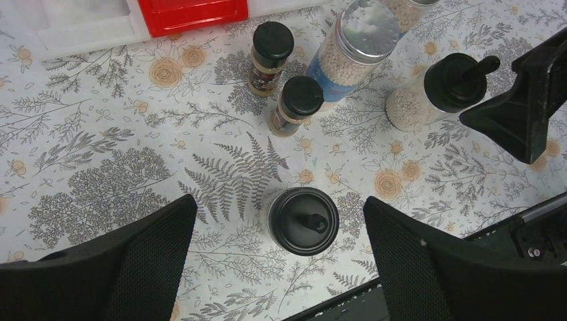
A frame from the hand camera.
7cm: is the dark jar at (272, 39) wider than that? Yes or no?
No.
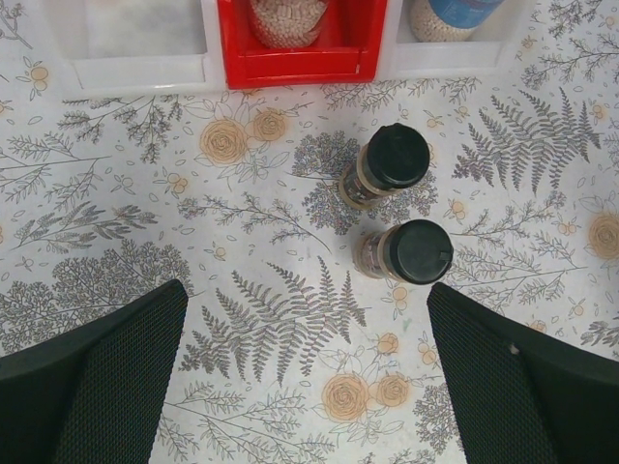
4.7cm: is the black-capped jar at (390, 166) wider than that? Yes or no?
No.
